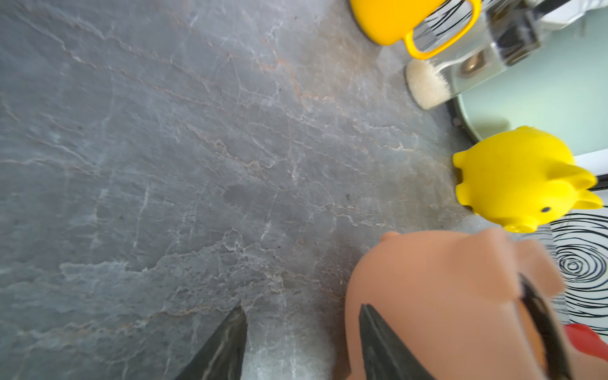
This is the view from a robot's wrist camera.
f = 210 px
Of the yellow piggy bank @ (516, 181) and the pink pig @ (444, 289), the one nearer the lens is the pink pig.
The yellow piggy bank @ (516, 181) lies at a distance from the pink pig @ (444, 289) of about 24.0 cm.
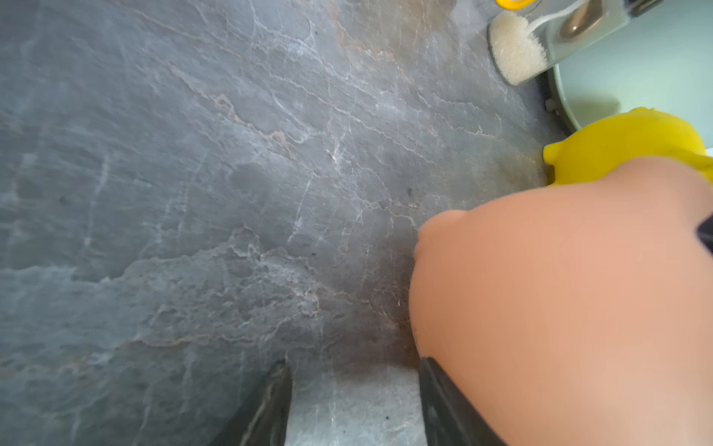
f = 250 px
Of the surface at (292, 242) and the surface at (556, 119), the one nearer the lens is the surface at (292, 242).
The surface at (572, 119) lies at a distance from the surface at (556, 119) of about 3.4 cm.
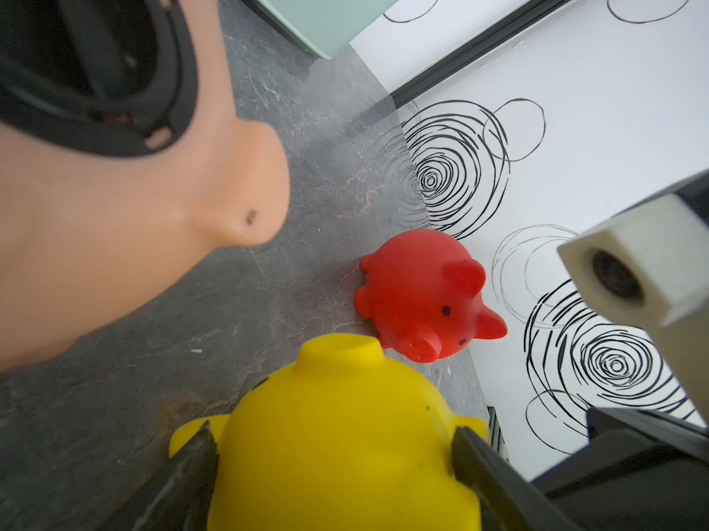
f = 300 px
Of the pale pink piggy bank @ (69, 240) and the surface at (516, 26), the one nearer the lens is the pale pink piggy bank @ (69, 240).
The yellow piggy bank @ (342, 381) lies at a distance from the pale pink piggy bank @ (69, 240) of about 7.7 cm.
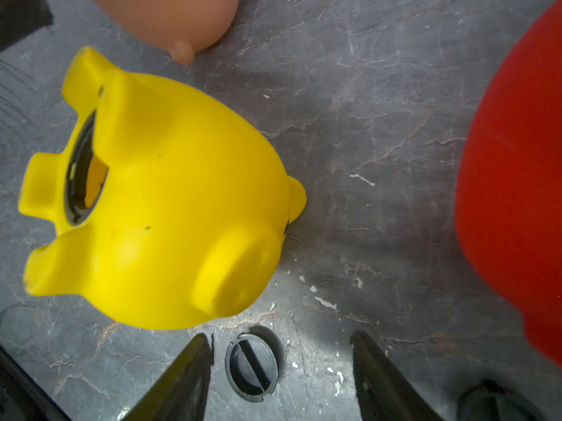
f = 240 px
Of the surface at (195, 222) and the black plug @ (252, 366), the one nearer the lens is the surface at (195, 222).
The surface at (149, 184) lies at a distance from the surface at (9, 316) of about 34.6 cm.
